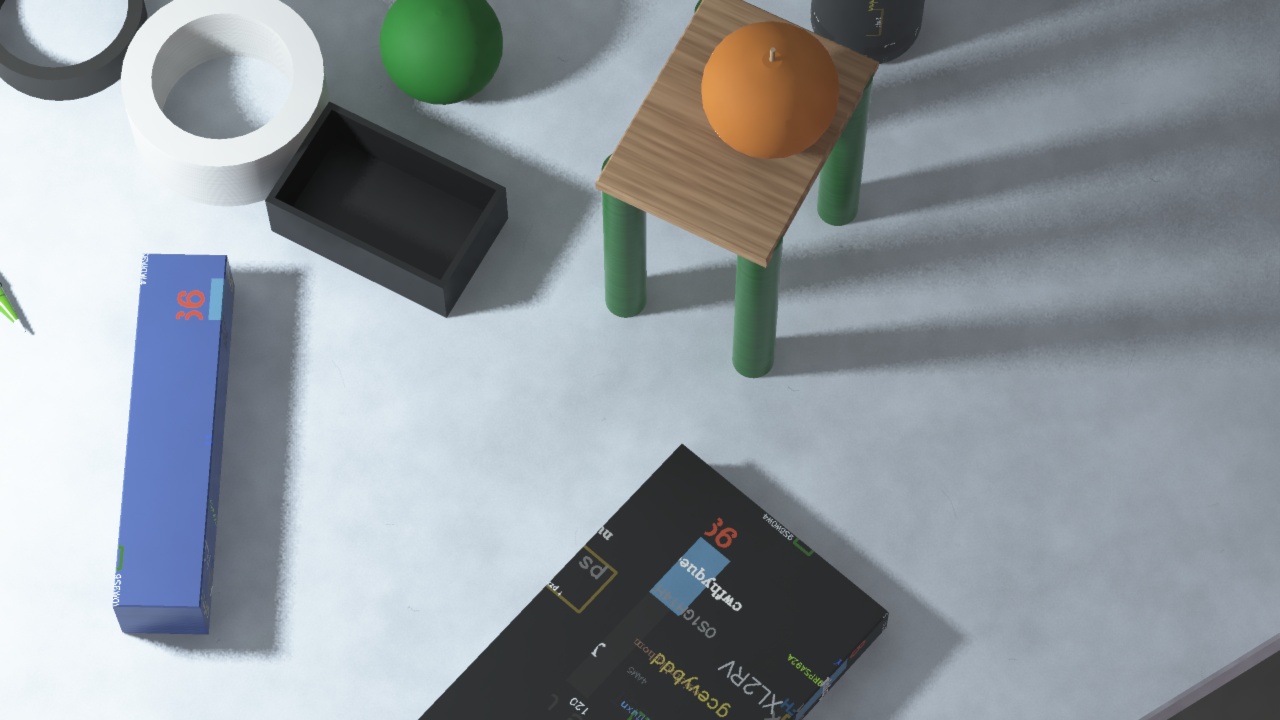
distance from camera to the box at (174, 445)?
About 1.93 metres.
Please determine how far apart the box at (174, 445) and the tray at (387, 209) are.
About 0.19 metres.
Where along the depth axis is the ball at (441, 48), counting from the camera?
About 2.00 metres.
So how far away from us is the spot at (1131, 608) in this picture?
About 1.93 metres.
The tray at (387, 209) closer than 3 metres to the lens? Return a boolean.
True
